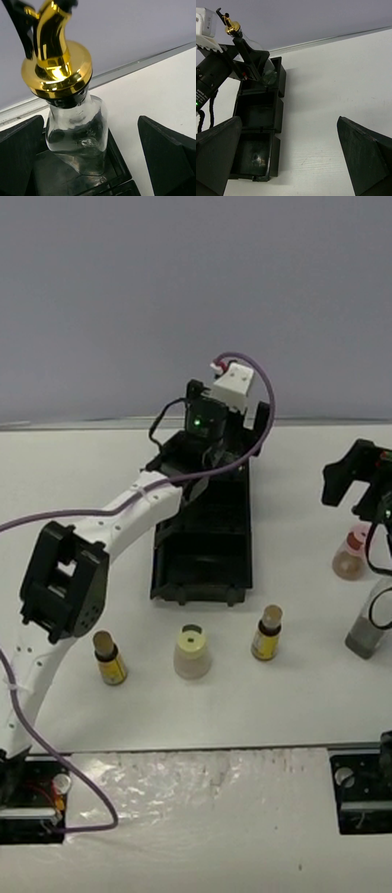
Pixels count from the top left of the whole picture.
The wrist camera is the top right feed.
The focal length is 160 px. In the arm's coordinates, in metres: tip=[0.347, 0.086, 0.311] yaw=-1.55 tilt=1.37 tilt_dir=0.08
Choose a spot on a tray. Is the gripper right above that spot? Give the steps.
Tray: at (277, 118)
Going straight down, the gripper lands at: (328, 161)
Gap right in the image ≈ -0.121 m
Gap up in the image ≈ 0.112 m
Image right, in the arm's axes = (cos(yaw), sin(yaw)) = (cos(-1.55), sin(-1.55)) = (0.021, -1.000)
Image up, in the arm's axes = (-sin(yaw), cos(yaw)) = (1.000, 0.021)
Move = gap right × image right + gap up × image up = -0.121 × (0.021, -1.000) + 0.112 × (1.000, 0.021) = (0.109, 0.123) m
New position = tip + move = (0.347, 0.086) + (0.109, 0.123) = (0.456, 0.209) m
Length of the move = √(0.109² + 0.123²) = 0.164 m
Lined up (within 0.02 m)? 0.164 ≥ 0.02, so no
